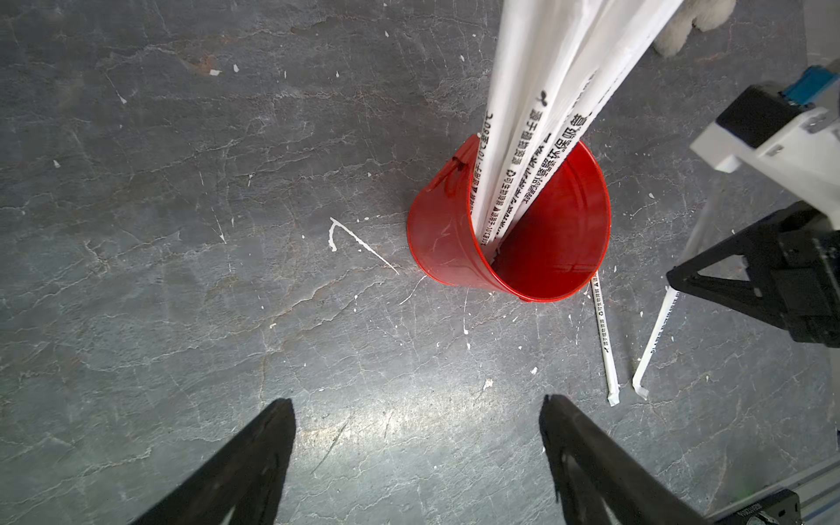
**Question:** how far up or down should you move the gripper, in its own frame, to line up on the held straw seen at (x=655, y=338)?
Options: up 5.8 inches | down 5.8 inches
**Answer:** down 5.8 inches

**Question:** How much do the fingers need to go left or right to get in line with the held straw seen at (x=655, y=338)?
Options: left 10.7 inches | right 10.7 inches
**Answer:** right 10.7 inches

